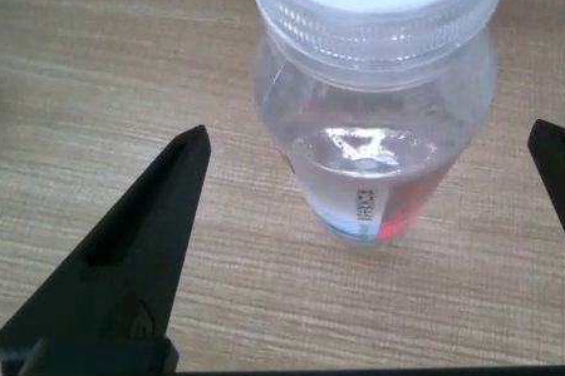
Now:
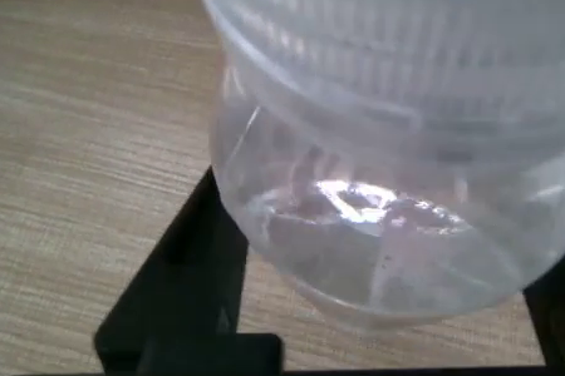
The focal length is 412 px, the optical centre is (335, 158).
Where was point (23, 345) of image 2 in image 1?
hidden
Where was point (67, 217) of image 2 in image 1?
[94, 170]
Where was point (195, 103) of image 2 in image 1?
[196, 69]
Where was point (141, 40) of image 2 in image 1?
[145, 18]
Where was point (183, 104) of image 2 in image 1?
[186, 71]
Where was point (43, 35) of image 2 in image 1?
[58, 18]
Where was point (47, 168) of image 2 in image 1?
[73, 131]
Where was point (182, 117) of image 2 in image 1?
[186, 82]
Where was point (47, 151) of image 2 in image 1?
[72, 116]
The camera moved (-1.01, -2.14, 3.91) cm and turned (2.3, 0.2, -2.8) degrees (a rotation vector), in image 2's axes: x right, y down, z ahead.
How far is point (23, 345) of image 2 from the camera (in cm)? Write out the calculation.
In image 1: hidden, so can't triangulate
Estimated depth ≈ 19.7 cm
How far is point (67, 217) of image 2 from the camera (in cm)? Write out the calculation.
In image 1: (94, 170)
Lens distortion: small
With the camera's turn undone = (94, 170) rotated by (-2.3, -0.2, 2.8) degrees = (91, 175)
Parallax in y = 175 - 217 = -42 px
Pixels from centre = 175 - 158 = 17 px
Depth = (focal length * move down - pixels from centre * move ahead) / parallax = (412 * (-2.14) - 17 * 3.91) / (-42) = (-881.68 - 66.47) / (-42) = -948.15 / (-42) = 22.6 cm
